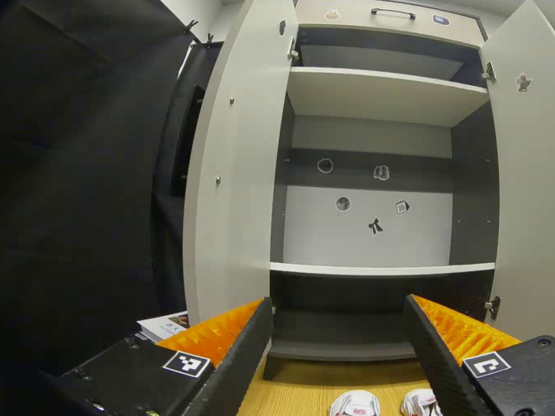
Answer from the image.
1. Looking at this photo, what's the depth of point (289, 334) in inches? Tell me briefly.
Point (289, 334) sits about 20.2 inches away.
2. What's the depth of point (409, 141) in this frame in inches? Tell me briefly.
Point (409, 141) sits about 25.4 inches away.
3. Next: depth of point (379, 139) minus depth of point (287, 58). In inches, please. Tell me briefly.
by 7.5 inches
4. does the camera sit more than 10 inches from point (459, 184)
Yes.
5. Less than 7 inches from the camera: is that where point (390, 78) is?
No.
